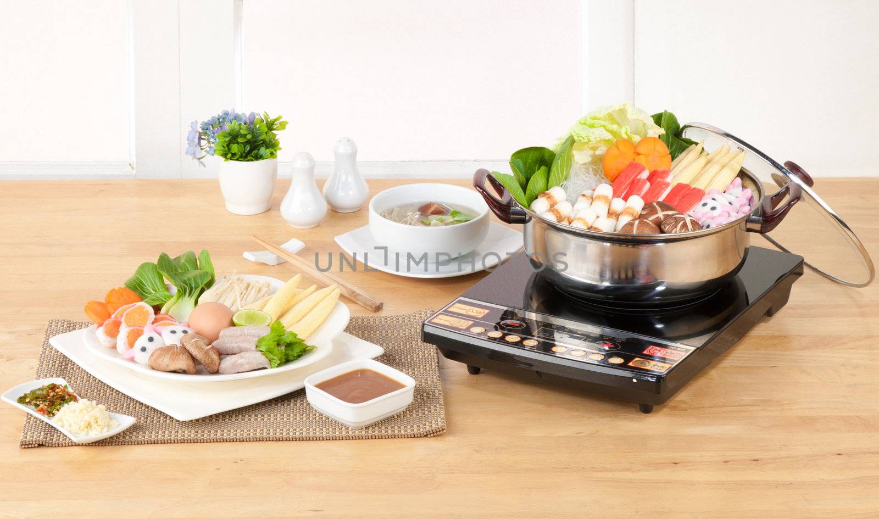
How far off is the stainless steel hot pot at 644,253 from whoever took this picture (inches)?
It's about 50.7in away.
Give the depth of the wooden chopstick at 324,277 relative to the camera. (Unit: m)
It's roughly 1.561m from the lens.
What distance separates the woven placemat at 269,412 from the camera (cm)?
Maybe 126.5cm.
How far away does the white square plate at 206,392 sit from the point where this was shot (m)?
Close to 1.276m.
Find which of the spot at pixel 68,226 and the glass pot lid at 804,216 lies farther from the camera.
That would be the spot at pixel 68,226.
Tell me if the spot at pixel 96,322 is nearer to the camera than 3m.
Yes.
